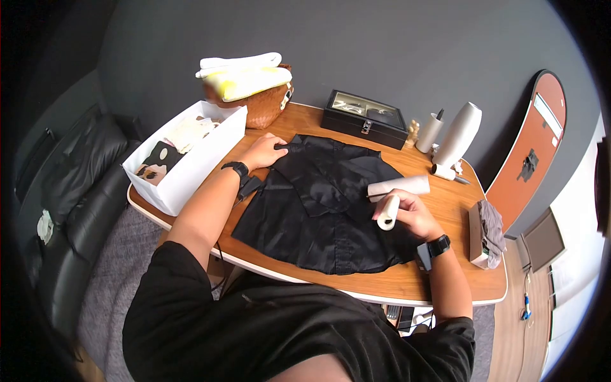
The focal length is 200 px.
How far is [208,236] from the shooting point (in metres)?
0.330

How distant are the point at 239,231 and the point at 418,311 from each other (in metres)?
0.943

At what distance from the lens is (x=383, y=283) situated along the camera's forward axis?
0.364 metres

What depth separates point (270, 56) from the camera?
51.5cm

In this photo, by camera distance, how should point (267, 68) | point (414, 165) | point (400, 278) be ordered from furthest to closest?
point (414, 165) > point (267, 68) > point (400, 278)

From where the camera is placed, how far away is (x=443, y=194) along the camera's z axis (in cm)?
57.4

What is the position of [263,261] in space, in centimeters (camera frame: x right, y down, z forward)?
(-9.6, 14.9, 35.8)

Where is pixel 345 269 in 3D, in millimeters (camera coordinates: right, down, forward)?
(70, 174, 380)

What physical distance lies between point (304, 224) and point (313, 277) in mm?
124

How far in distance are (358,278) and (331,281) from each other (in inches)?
2.34

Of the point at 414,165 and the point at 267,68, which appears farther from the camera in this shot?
the point at 414,165

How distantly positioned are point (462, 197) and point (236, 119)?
842 millimetres

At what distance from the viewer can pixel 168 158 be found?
42.3cm

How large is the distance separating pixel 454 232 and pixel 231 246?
2.070 ft

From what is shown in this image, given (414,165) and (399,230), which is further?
(414,165)

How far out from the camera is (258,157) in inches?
19.63

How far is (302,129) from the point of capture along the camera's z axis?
0.676m

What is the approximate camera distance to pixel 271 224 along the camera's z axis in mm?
422

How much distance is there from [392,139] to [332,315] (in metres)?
0.638

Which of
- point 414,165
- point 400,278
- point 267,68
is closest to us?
point 400,278

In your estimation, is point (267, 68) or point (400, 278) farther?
point (267, 68)

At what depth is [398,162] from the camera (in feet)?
2.062

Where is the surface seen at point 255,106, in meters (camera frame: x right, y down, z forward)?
(-0.188, -0.264, 0.590)
